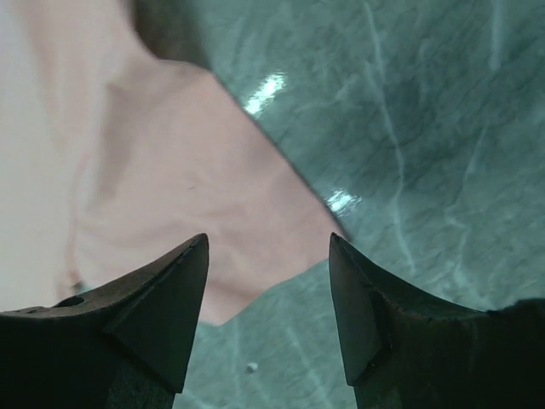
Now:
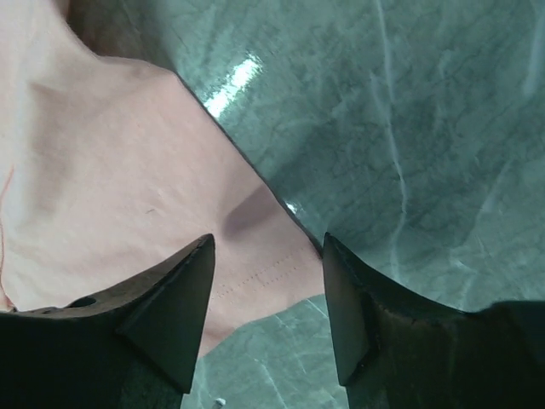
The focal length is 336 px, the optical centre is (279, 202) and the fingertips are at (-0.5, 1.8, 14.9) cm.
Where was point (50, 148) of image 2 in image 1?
[115, 138]
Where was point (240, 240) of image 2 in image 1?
[265, 209]
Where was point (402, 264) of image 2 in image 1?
[404, 224]
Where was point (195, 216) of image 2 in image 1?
[227, 190]
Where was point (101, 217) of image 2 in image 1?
[152, 196]
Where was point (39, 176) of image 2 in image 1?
[106, 162]
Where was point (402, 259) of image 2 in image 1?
[403, 219]
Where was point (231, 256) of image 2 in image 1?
[258, 224]
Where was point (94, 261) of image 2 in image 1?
[144, 234]
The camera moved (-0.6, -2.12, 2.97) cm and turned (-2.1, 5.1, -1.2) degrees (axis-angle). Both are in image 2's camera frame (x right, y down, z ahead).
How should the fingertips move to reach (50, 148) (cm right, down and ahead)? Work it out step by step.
Match in image 1: (115, 138)
Lens distortion: small
With the camera's turn undone = (115, 138) rotated by (2.1, -5.1, 1.2) degrees = (76, 118)
Parallax in y = 118 − 148 = -30 px
Pixels from centre = 118 − 202 = -84 px
Depth = (focal length × move down − pixels from centre × move ahead) ÷ parallax = (336 × (-2.12) − (-84) × 2.97) ÷ (-30) = (-712.32 − (-249.48)) ÷ (-30) = -462.84 ÷ (-30) = 15.4 cm
Right of the camera = (x − centre x) × depth ÷ focal length = (50 − 279) × 15.4 ÷ 336 = -10.5 cm
Down from the camera = (y − centre y) × depth ÷ focal length = (148 − 202) × 15.4 ÷ 336 = -2.5 cm
Offset = (right, down, depth) − fingertips = (-10.5, -2.5, 15.4) − (-0.5, 1.8, 14.9) = (-10.0, -4.3, 0.5) cm
Between the fingers? no
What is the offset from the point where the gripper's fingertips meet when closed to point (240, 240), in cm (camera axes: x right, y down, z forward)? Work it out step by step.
Match in image 1: (265, 209)
Lens distortion: small
With the camera's turn undone = (265, 209) rotated by (2.1, -5.1, 1.2) degrees = (235, 196)
Parallax in y = 196 − 240 = -44 px
Pixels from centre = 196 − 202 = -6 px
Depth = (focal length × move down − pixels from centre × move ahead) ÷ parallax = (336 × (-2.12) − (-6) × 2.97) ÷ (-44) = (-712.32 − (-17.82)) ÷ (-44) = -694.5 ÷ (-44) = 15.8 cm
Right of the camera = (x − centre x) × depth ÷ focal length = (240 − 279) × 15.8 ÷ 336 = -1.8 cm
Down from the camera = (y − centre y) × depth ÷ focal length = (240 − 202) × 15.8 ÷ 336 = 1.8 cm
Offset = (right, down, depth) − fingertips = (-1.8, 1.8, 15.8) − (-0.5, 1.8, 14.9) = (-1.3, 0.0, 0.9) cm
Between the fingers? maybe
